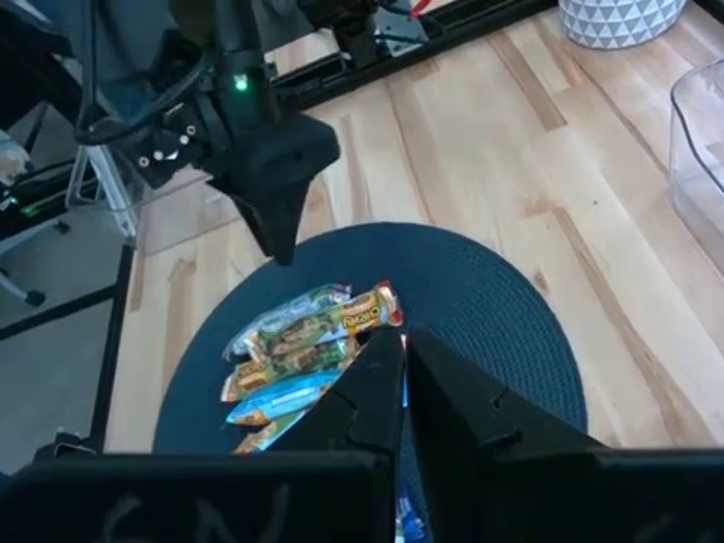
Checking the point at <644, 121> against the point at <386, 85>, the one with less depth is the point at <644, 121>.
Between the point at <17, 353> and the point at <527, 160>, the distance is 2117 mm.
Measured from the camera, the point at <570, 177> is 469 mm away.
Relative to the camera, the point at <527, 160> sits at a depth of 497 mm.
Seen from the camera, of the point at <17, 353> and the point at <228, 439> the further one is the point at <17, 353>.
